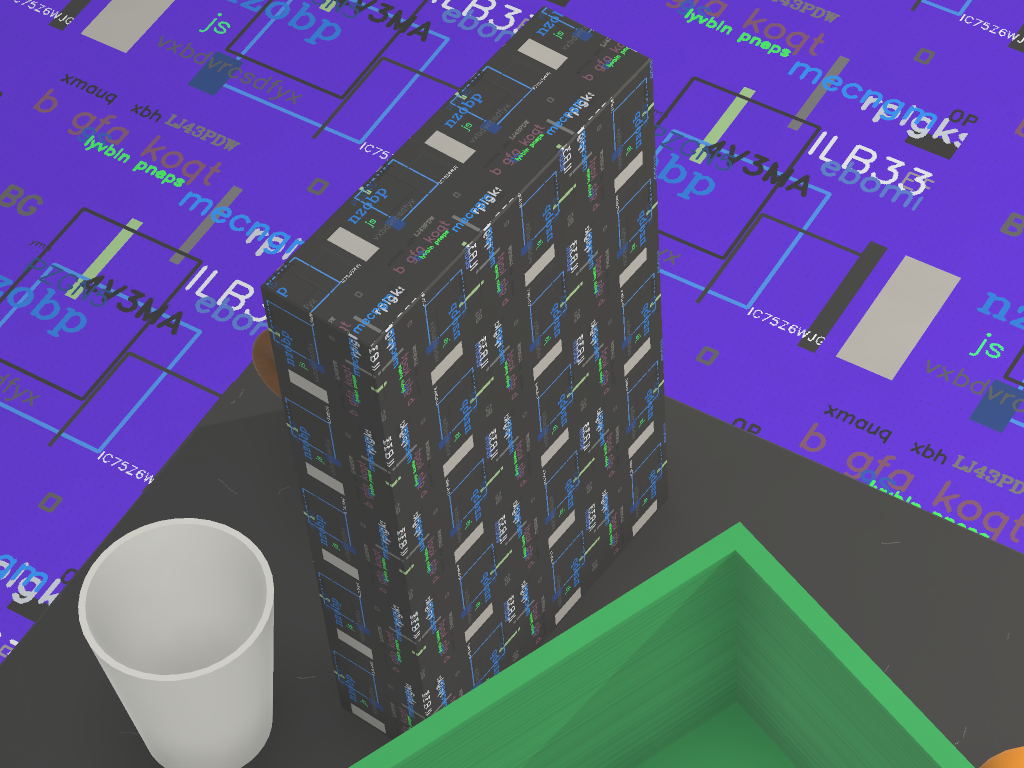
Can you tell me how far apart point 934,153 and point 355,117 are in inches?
20.50

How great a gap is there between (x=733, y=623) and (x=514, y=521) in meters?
0.104

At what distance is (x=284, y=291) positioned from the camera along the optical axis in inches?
46.15

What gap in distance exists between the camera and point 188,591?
1383 mm

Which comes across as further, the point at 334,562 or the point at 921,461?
the point at 921,461

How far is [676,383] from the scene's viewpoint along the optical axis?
2.634m

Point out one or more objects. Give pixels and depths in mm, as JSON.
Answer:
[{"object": "cup", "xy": [186, 625], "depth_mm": 1398}]

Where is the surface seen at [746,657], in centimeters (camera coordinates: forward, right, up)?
(135.3, 10.1, -11.8)

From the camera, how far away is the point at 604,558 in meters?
1.435

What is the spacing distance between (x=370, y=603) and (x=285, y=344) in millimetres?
158

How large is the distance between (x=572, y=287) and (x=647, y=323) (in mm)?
87

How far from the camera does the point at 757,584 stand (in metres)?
1.299

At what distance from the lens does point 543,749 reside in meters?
1.313

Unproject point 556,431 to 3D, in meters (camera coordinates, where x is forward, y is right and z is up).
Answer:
(1.325, 0.019, -0.020)

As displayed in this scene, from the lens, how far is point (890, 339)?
2650mm

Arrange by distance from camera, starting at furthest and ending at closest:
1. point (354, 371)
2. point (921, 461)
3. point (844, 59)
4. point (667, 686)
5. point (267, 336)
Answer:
point (844, 59) > point (921, 461) > point (267, 336) > point (667, 686) > point (354, 371)

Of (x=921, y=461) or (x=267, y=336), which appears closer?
(x=267, y=336)

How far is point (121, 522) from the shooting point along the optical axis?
4.848ft
